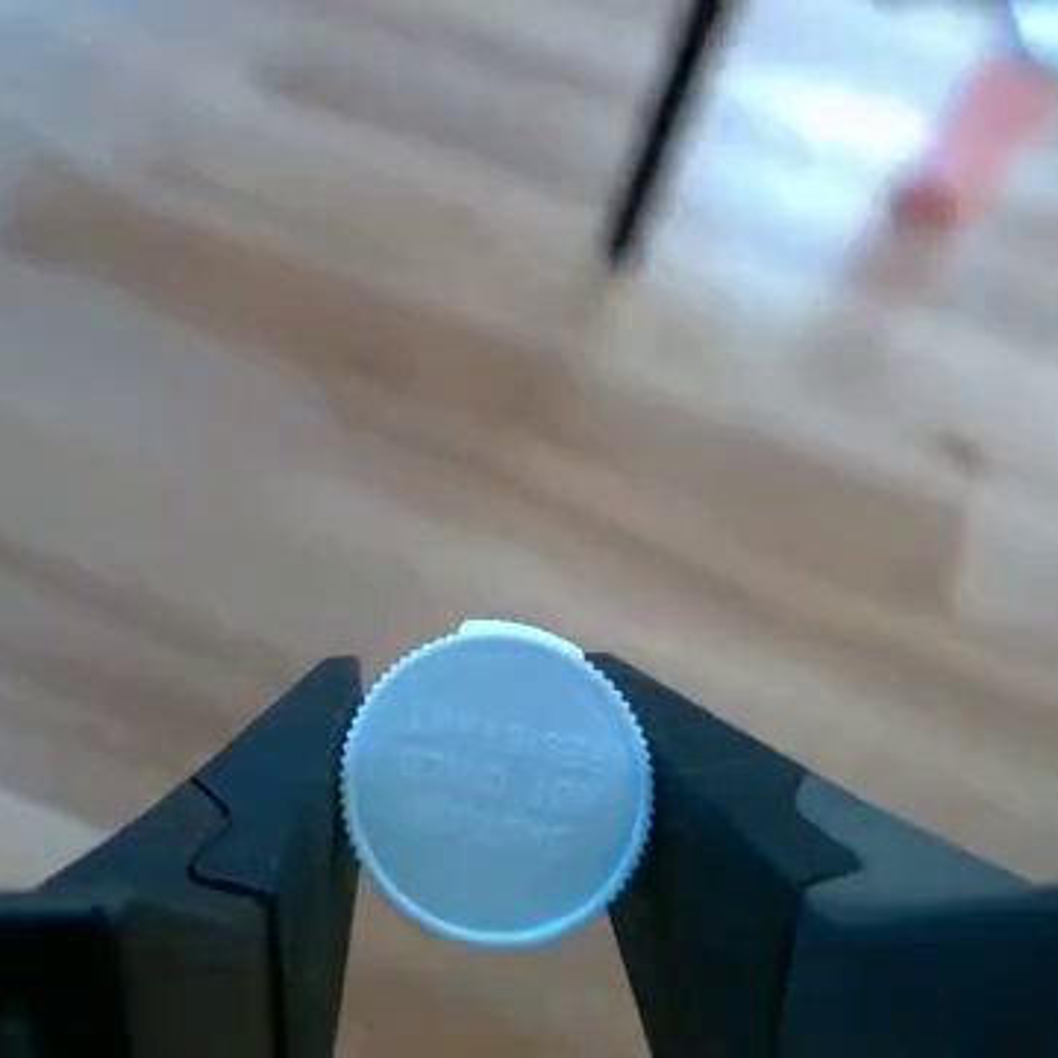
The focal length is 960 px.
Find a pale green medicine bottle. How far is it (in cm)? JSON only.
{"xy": [498, 780], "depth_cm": 7.9}
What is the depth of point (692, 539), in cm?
25.3
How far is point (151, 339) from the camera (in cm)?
26.5
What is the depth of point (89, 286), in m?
0.271
